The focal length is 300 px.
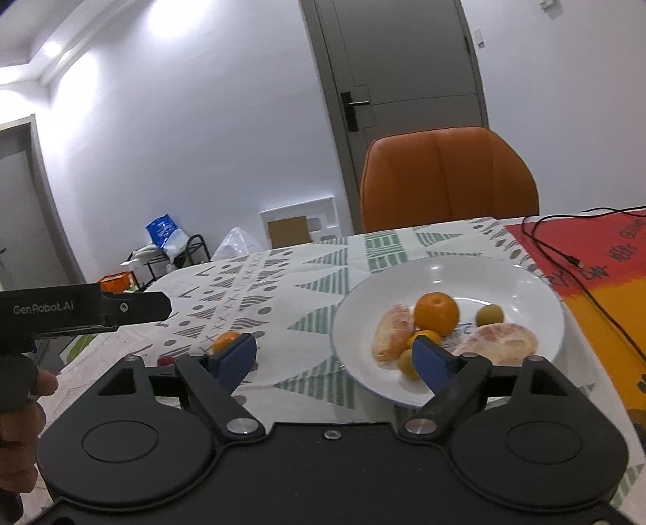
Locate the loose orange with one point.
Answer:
[226, 341]

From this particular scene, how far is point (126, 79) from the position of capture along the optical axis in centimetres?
149.0

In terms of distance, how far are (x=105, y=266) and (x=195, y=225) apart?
1.13 meters

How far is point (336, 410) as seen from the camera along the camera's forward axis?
0.21 meters

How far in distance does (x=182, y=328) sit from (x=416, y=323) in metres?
0.30

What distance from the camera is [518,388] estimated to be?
0.06 metres

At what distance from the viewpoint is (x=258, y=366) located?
0.933 ft

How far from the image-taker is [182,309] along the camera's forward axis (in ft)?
1.40

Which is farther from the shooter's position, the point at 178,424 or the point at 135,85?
the point at 135,85

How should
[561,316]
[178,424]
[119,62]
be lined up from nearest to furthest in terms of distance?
[178,424] → [561,316] → [119,62]

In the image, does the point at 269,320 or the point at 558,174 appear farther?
the point at 558,174

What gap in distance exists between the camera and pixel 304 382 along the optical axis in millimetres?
247

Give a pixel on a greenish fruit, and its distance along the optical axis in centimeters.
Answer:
(489, 316), 23.3 centimeters

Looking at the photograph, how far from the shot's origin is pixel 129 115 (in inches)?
63.14

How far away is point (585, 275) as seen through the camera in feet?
0.89

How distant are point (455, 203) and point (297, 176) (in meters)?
1.13

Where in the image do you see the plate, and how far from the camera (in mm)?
(430,278), 310 mm

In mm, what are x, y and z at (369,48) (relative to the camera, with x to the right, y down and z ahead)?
(240, -1142, 1314)

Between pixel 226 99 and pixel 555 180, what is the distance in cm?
170.8

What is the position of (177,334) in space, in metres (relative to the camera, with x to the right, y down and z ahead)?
(-0.192, 0.094, 0.360)
